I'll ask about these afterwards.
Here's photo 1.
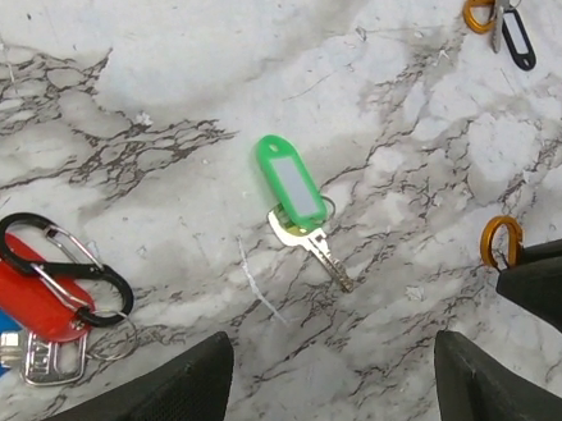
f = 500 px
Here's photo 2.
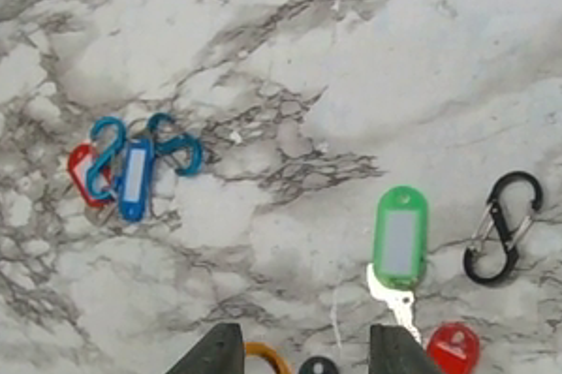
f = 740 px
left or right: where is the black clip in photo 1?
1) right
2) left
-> 2
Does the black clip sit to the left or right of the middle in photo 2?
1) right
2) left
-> 1
